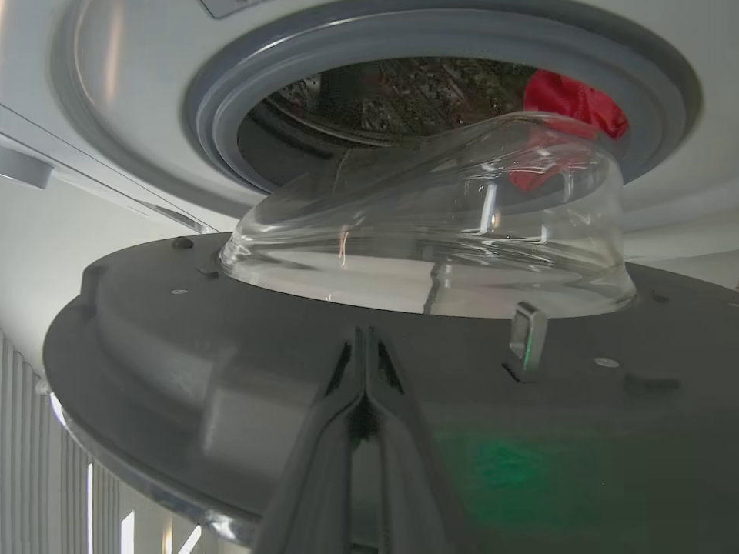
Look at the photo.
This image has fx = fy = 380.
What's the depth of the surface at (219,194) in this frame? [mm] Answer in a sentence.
The range from the camera to the surface at (219,194) is 350mm.
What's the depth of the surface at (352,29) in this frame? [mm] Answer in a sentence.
The range from the camera to the surface at (352,29) is 136mm.
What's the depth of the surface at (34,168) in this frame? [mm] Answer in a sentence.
The range from the camera to the surface at (34,168) is 269mm.
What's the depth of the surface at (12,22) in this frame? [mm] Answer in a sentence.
The range from the camera to the surface at (12,22) is 109mm.
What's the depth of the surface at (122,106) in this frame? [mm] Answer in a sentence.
The range from the camera to the surface at (122,106) is 191mm.
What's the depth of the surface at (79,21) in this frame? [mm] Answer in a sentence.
The range from the camera to the surface at (79,21) is 120mm.
